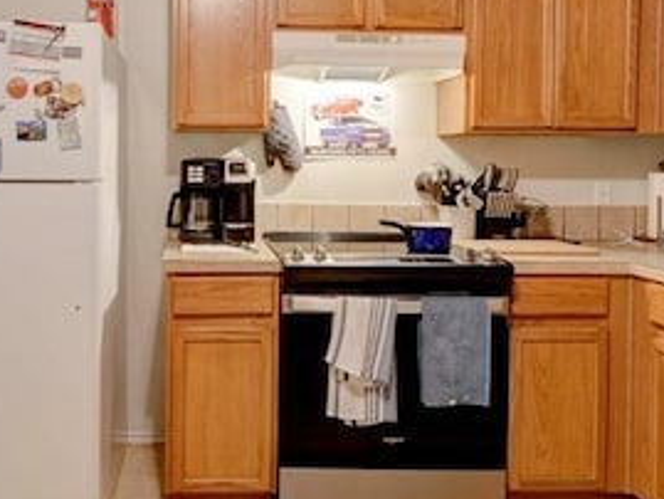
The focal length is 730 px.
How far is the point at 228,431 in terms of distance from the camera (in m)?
2.63

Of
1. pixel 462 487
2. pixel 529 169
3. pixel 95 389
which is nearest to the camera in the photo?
pixel 95 389

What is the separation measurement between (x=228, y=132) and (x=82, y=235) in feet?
3.56

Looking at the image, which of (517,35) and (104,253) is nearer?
(104,253)

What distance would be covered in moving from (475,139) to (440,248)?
722mm

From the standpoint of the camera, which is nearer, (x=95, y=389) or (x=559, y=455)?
(x=95, y=389)

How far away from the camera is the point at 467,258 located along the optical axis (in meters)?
2.82

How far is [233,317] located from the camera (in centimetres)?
259

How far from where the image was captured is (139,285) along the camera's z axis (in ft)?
10.5

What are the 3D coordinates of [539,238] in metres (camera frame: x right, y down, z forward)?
(0.87, -0.06, 3.44)

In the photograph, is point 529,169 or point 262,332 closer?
point 262,332

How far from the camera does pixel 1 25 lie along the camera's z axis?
2.07m

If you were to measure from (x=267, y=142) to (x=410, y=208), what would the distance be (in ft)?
2.30

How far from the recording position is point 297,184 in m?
3.25

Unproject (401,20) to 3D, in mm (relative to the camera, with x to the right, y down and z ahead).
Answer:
(259, -912, 2939)

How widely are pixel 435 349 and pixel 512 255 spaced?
0.51 meters

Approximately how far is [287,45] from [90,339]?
133 cm

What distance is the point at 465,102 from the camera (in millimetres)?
3083

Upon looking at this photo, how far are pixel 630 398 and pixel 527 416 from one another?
372 mm

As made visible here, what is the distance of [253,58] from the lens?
285 cm

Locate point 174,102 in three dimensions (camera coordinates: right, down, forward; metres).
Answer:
(-0.64, -0.59, 2.83)

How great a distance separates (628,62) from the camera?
3.15 metres

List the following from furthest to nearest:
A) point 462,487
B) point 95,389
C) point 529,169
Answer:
1. point 529,169
2. point 462,487
3. point 95,389
